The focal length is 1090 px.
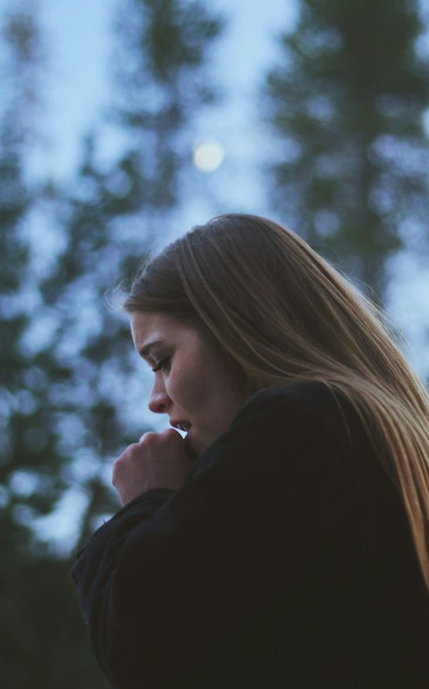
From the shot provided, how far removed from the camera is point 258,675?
1.48 m

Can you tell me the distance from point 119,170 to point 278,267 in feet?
65.7

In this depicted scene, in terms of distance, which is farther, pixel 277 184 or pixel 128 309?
pixel 277 184

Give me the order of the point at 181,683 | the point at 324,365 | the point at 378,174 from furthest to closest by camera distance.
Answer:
1. the point at 378,174
2. the point at 324,365
3. the point at 181,683

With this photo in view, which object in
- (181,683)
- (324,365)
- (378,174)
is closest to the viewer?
(181,683)

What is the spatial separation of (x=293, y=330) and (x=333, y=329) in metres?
0.07

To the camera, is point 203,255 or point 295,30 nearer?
point 203,255

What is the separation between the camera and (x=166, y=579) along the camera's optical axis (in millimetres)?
1481

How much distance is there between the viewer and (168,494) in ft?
5.67

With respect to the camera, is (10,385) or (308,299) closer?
(308,299)

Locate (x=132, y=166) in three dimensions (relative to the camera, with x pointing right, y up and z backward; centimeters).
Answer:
(-163, 352, -2154)

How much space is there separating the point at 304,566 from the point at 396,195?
62.0 feet

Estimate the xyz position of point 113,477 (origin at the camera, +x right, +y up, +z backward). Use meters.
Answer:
(-0.17, -0.22, -1.82)

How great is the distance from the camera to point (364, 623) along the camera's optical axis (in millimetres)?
1529

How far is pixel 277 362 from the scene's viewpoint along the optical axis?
177 centimetres

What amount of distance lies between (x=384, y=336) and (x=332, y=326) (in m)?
0.10

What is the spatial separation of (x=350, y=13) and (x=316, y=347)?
62.4 feet

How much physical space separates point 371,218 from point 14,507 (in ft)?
26.9

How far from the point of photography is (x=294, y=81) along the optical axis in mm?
20788

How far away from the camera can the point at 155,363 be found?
6.36ft

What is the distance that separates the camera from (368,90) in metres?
19.8

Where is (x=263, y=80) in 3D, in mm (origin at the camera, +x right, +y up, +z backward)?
(976, 5249, -21472)

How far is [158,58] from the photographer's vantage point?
72.9ft
